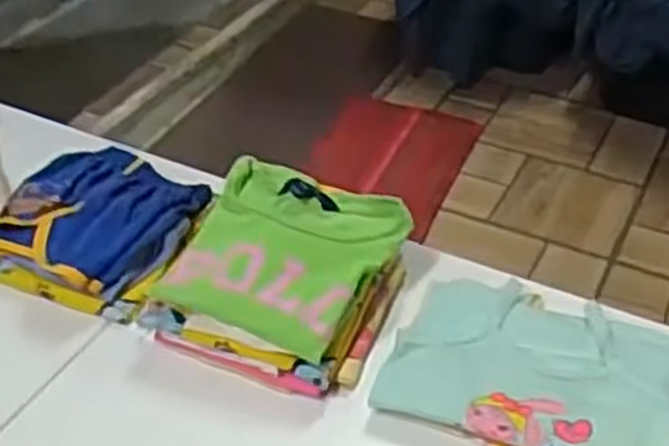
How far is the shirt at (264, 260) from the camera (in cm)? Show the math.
Opposite edges: (150, 298), (411, 216)
Actual size ≈ 23.9 cm
Size in the image = sqrt((411 - 150)^2 + (298 - 216)^2) = 274 px
Focal length ≈ 900 px
Depth = focal length * actual size / size in the image = 900 * 23.9 / 274 = 78.5 cm
